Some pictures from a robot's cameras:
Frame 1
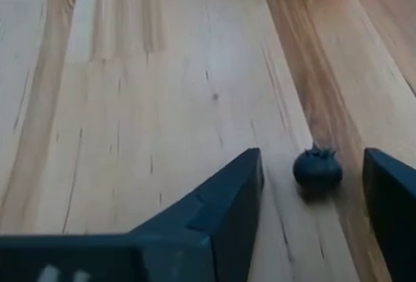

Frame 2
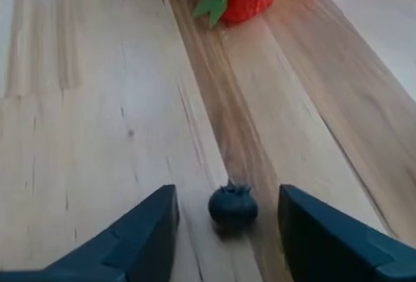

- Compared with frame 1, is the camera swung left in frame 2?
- no
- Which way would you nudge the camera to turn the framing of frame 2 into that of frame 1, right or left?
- left
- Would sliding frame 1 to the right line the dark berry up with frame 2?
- no
